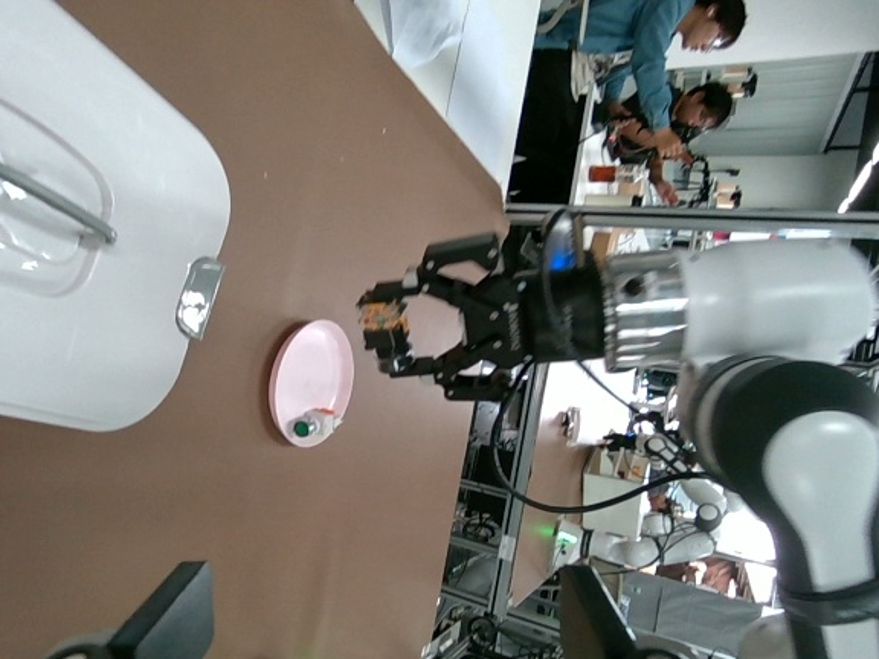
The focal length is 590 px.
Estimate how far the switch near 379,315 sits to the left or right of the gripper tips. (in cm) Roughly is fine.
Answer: 3 cm to the left
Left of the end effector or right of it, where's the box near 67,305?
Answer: left
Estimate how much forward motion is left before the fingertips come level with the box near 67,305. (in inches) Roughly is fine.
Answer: 9 in
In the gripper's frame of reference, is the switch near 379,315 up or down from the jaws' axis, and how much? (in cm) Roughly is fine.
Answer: 8 cm up
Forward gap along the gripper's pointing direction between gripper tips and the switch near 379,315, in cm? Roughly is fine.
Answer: 40 cm
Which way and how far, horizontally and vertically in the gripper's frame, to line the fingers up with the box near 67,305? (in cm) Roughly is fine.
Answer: 22 cm to the left / 9 cm up
